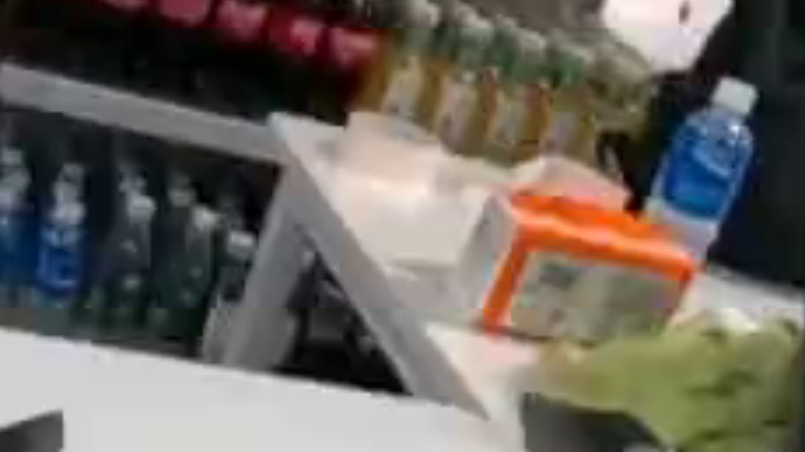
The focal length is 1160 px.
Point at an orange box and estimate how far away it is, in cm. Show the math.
Pixel: (575, 275)
Opposite edges: (464, 254), (685, 289)
Size in the image = √((685 - 464)² + (289 - 254)²) = 224 px
Physical size ≈ 16.2 cm
Depth = focal length × physical size / size in the image = 1160 × 16.2 / 224 = 83.9 cm
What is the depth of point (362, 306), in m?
0.972
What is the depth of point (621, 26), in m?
1.823
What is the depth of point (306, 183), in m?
1.064
